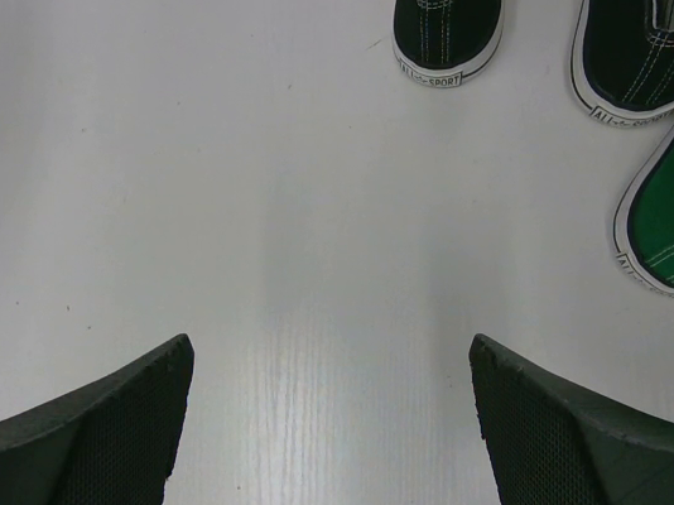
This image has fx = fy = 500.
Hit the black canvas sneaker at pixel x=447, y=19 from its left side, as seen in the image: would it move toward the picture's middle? No.
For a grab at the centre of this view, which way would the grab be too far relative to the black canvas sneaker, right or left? Left.
